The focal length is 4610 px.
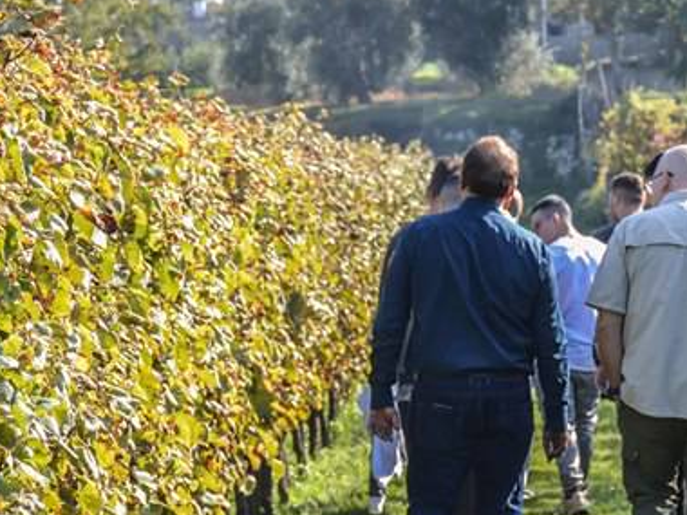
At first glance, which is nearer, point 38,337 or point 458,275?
point 38,337

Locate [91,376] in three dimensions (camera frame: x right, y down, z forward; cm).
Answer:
(-79, 37, 1440)

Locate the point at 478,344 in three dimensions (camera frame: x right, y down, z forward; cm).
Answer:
(53, 34, 1815)

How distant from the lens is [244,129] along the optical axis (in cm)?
2768

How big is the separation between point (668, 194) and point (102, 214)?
3869 millimetres

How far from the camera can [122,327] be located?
15.8 meters

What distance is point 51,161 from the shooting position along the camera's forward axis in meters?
13.6

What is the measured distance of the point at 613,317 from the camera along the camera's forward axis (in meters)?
18.5

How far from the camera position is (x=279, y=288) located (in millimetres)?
25280

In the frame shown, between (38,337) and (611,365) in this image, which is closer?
(38,337)

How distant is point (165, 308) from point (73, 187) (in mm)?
3686

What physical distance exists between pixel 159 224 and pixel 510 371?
1933 mm

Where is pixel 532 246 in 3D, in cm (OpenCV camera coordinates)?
(75, -4, 1842)

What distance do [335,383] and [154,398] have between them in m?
19.7

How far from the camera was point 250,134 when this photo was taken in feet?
92.1

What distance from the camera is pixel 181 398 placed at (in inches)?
684

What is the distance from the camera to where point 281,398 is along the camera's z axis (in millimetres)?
23970

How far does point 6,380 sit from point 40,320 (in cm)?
189

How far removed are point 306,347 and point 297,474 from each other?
573cm

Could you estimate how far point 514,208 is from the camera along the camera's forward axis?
20.9 metres
